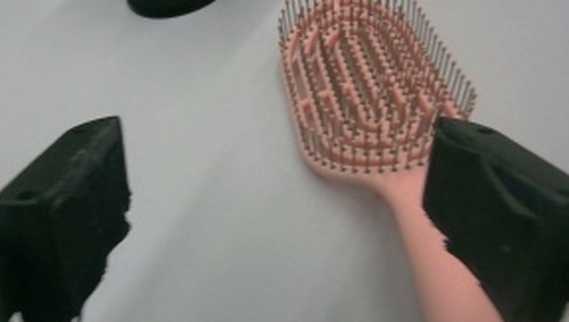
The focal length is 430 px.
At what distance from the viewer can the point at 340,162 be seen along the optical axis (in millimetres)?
194

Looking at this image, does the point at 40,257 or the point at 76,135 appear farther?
the point at 76,135

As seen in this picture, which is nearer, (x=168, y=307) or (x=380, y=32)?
(x=168, y=307)

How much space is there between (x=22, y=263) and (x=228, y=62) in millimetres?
197

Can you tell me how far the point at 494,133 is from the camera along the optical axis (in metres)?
0.096

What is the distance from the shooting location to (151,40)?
0.909 feet

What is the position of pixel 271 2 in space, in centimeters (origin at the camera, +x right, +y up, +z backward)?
(-0.9, 10.4, -28.2)

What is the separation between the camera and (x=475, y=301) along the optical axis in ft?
0.441

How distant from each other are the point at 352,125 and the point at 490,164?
11.9 centimetres

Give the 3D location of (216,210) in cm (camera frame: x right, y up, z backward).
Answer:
(-3.1, -2.2, -19.0)

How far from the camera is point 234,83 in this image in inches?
9.43

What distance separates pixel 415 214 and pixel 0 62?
29.6cm

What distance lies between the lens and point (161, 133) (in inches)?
8.83

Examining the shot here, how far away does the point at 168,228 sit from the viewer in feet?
0.616

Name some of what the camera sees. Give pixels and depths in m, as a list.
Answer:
- brush [372, 83]: 0.214 m

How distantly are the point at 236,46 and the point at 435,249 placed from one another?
0.549 feet

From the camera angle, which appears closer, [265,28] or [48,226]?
[48,226]

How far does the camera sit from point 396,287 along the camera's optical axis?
0.159 m
